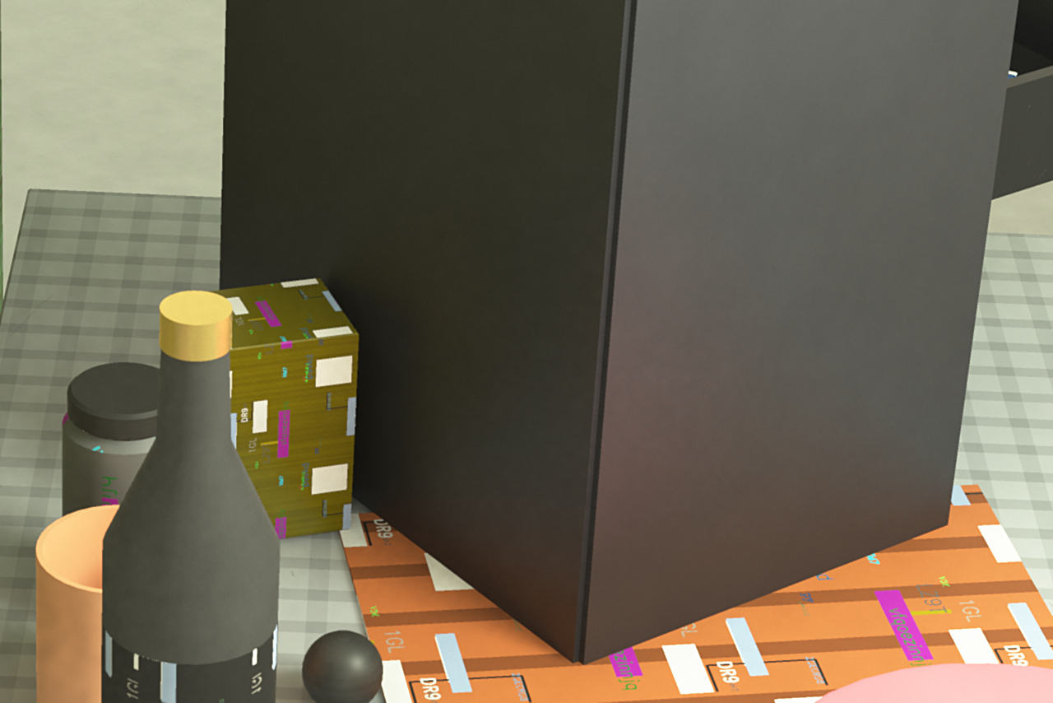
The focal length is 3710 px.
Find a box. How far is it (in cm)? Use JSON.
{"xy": [294, 402], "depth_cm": 190.3}
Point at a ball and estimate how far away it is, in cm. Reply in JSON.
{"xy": [342, 668], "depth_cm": 178.6}
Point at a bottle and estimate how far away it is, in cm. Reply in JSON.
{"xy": [191, 539], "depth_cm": 155.0}
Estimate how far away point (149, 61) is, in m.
4.06
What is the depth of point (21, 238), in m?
2.23
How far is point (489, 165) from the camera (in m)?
1.80
